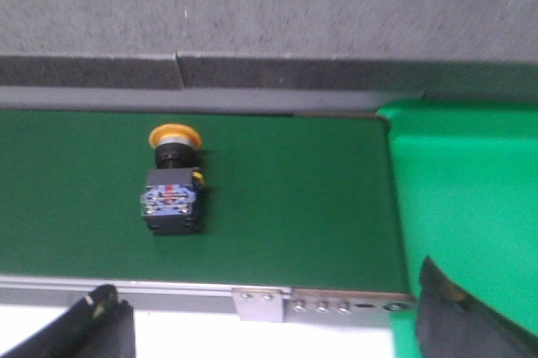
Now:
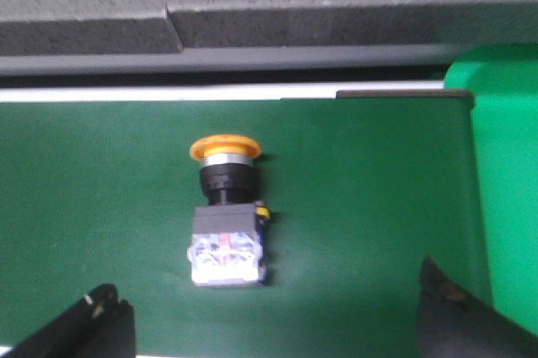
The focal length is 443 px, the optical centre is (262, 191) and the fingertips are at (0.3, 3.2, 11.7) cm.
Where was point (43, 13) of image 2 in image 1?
[85, 52]
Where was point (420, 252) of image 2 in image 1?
[337, 221]
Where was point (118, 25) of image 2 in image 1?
[139, 64]
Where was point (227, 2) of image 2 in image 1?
[219, 51]
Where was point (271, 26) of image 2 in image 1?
[249, 71]
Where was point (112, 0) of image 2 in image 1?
[137, 47]
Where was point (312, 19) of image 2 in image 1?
[278, 66]
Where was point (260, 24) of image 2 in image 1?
[241, 69]
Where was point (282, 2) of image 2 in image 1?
[258, 53]
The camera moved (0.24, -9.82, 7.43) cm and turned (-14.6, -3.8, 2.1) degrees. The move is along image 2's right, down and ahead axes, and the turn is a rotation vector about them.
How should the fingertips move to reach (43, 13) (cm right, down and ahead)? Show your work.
Match in image 1: (85, 52)
Lens distortion: small
Corrected for the turn = (85, 52) rotated by (14.6, 3.8, -2.1) degrees = (92, -73)
Disparity in y = -73 - 13 = -86 px
Pixels from centre = -73 - 191 = -264 px
Depth = (focal length · move down - pixels from centre · move ahead) / disparity = (443 · (-9.82) - (-264) · 7.43) / (-86) = (-4350.26 - (-1961.52)) / (-86) = -2388.74 / (-86) = 27.8 cm
Right of the camera ≈ -13.6 cm
Down from the camera ≈ -11.0 cm
Offset = (right, down, depth) - fingertips = (-13.6, -11.0, 27.8) - (0.3, 3.2, 11.7) = (-13.9, -14.2, 16.1) cm
Would closing now pinch that exact spot? no
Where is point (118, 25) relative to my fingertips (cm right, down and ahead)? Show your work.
Match in image 1: (139, 64)
Lens distortion: small
Corrected for the turn = (139, 64) rotated by (14.6, 3.8, -2.1) degrees = (151, -62)
Disparity in y = -62 - 25 = -87 px
Pixels from centre = -62 - 191 = -253 px
Depth = (focal length · move down - pixels from centre · move ahead) / disparity = (443 · (-9.82) - (-253) · 7.43) / (-87) = (-4350.26 - (-1879.79)) / (-87) = -2470.47 / (-87) = 28.4 cm
Right of the camera ≈ -9.1 cm
Down from the camera ≈ -10.5 cm
Offset = (right, down, depth) - fingertips = (-9.1, -10.5, 28.4) - (0.3, 3.2, 11.7) = (-9.4, -13.7, 16.7) cm
Would closing now pinch that exact spot? no
